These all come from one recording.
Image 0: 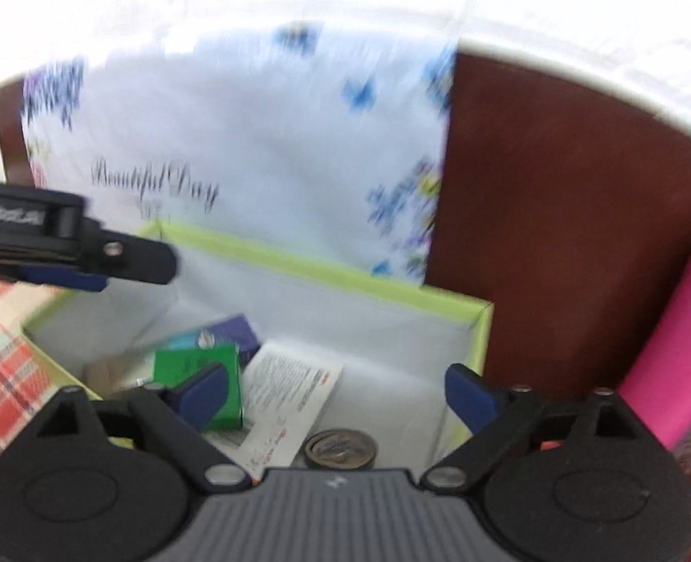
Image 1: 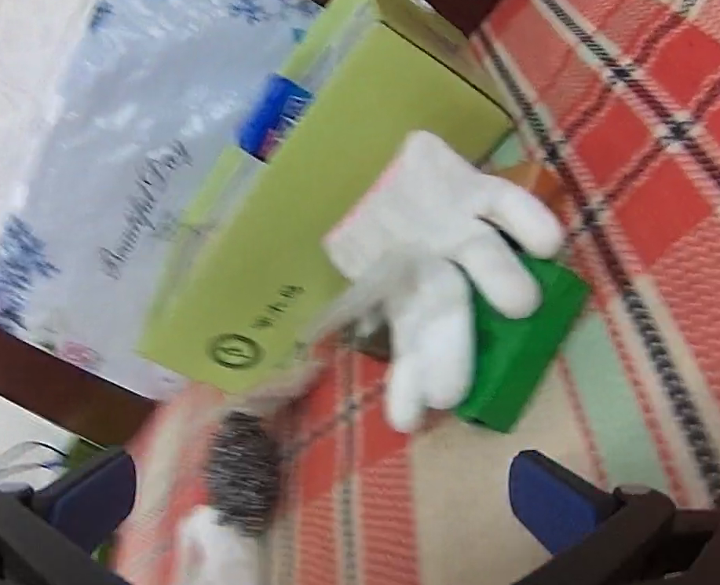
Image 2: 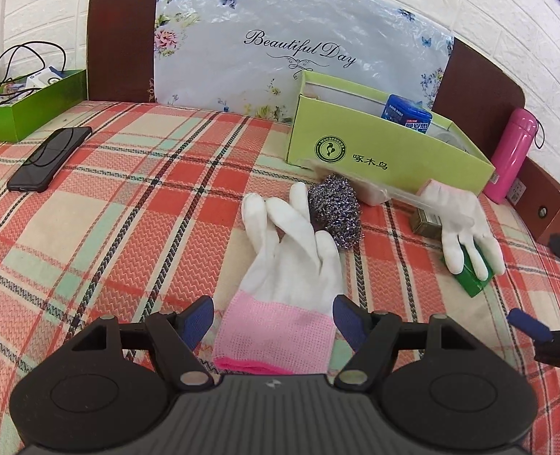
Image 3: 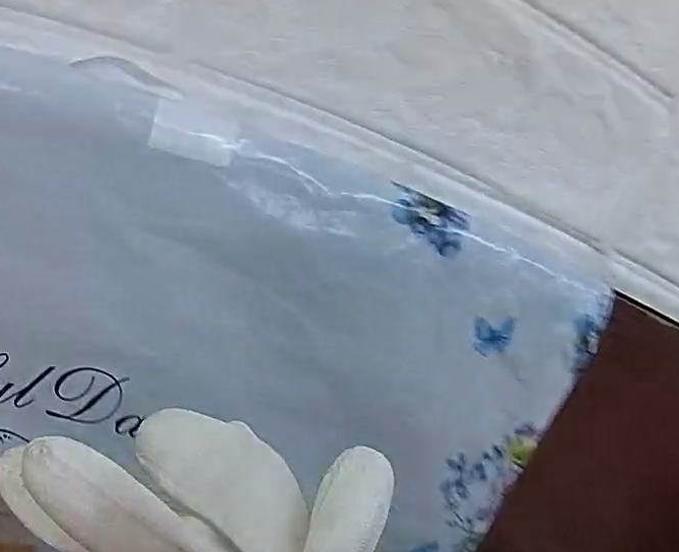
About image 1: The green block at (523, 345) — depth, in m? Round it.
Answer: 0.19
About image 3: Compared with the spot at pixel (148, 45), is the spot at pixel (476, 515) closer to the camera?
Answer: No.
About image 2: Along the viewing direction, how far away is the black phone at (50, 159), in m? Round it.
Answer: 0.24
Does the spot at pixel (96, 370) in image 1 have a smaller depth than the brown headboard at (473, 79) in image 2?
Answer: No.
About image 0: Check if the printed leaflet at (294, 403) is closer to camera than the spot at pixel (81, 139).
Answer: Yes.
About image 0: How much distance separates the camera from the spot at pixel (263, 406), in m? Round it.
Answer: 0.24
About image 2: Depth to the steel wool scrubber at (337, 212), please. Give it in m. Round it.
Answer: 0.22
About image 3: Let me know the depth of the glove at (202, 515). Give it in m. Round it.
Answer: 0.14
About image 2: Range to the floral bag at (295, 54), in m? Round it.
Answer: 0.35
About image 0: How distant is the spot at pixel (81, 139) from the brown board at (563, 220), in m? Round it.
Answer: 0.42
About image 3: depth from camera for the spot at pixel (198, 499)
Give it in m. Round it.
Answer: 0.15
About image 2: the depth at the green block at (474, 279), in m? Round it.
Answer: 0.22
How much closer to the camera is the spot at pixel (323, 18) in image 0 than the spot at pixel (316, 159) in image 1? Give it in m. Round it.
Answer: 0.09
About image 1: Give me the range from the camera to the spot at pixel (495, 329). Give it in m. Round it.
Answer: 0.21
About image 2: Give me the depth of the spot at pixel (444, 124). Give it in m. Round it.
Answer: 0.39
